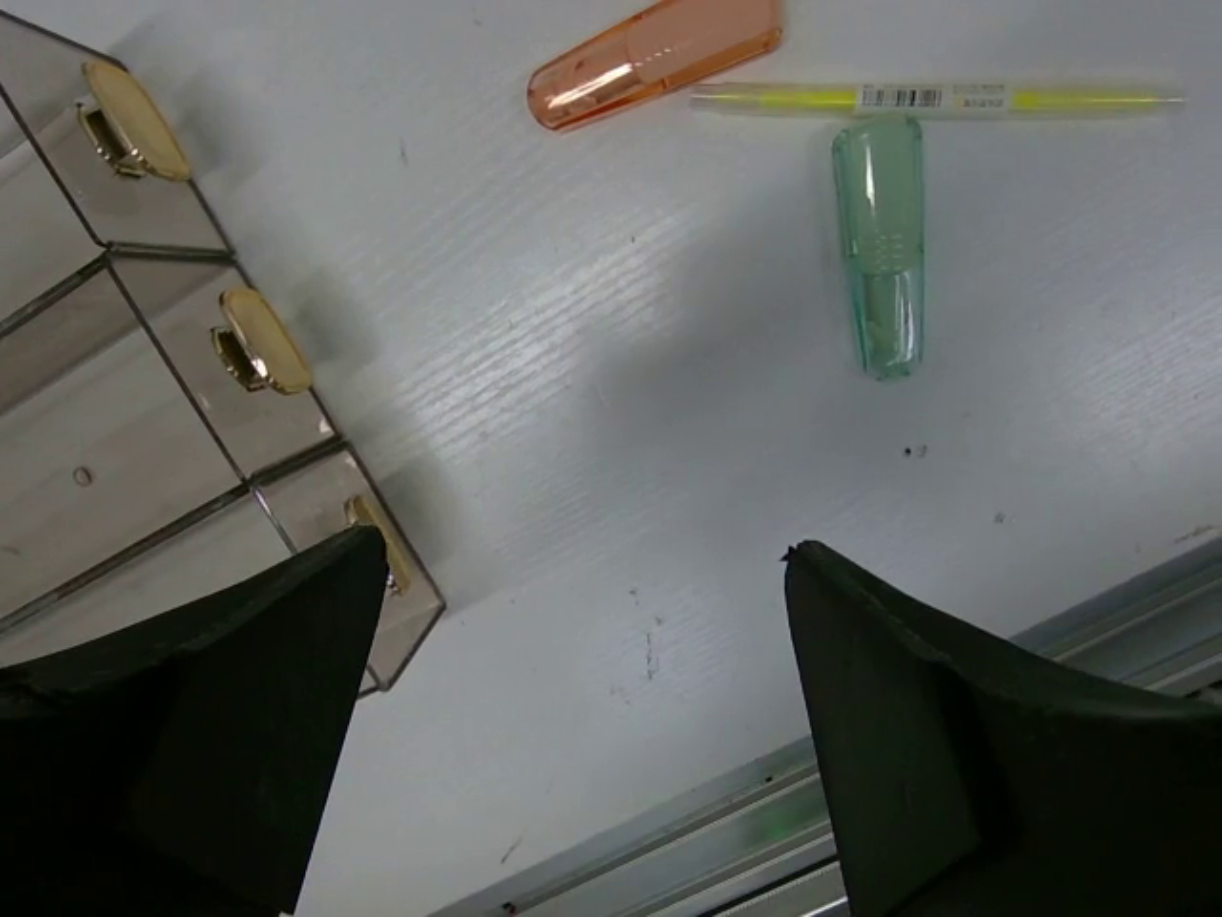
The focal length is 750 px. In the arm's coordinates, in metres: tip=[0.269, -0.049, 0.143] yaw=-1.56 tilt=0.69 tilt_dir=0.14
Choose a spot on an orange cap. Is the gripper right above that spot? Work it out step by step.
Orange cap: at (676, 42)
Going straight down, the gripper lands at: (635, 439)
Offset right in the image: about 0.014 m
Offset up in the image: about 0.130 m
Image right, in the arm's axes = (cos(yaw), sin(yaw)) = (cos(-1.56), sin(-1.56)) = (0.011, -1.000)
Image up, in the arm's axes = (-sin(yaw), cos(yaw)) = (1.000, 0.011)
Move = offset right * image right + offset up * image up = 0.014 * (0.011, -1.000) + 0.130 * (1.000, 0.011) = (0.130, -0.013) m
Goal = tip + move = (0.269, -0.049) + (0.130, -0.013) = (0.399, -0.062) m
Length of the move = sqrt(0.130^2 + (-0.013)^2) = 0.131 m
Lined up (within 0.02 m)? 0.131 >= 0.02, so no
